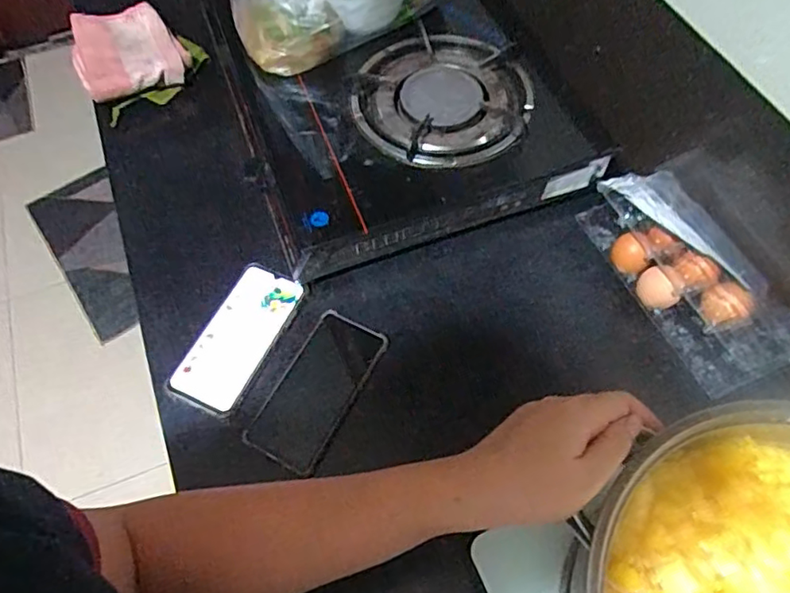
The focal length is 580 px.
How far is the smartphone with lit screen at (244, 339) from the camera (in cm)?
60.9
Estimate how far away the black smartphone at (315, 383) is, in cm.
57.7
